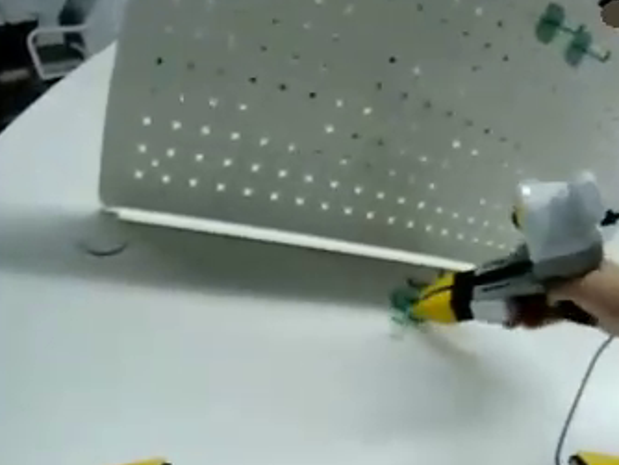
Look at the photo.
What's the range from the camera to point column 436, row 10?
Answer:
28.0 centimeters
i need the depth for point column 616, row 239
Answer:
105.8 centimeters
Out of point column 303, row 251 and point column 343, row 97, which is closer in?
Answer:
point column 343, row 97
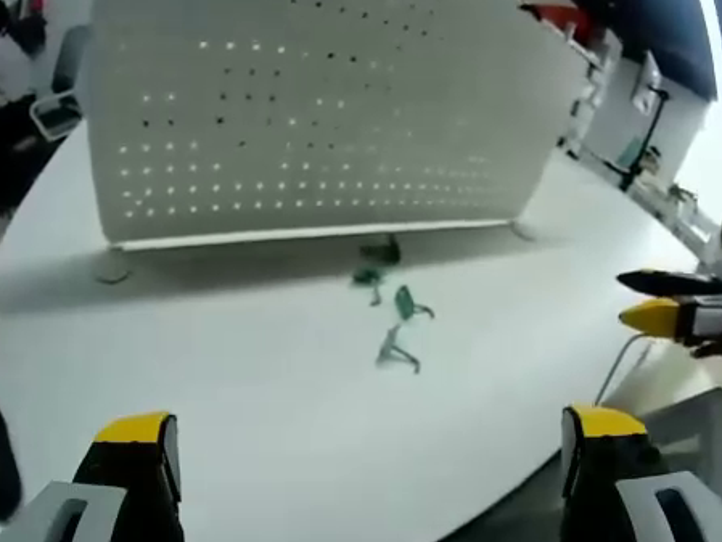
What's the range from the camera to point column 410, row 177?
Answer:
45.7 centimeters
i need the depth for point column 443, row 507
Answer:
21.9 centimeters
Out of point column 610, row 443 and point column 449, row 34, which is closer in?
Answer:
point column 610, row 443
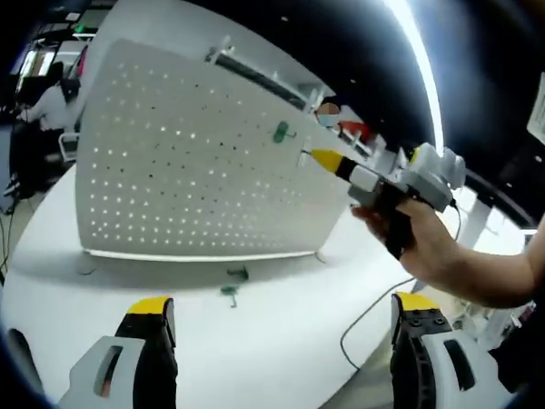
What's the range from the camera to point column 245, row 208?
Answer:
40.2 centimeters
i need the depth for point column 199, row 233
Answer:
36.7 centimeters
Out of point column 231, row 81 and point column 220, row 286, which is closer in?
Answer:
point column 231, row 81
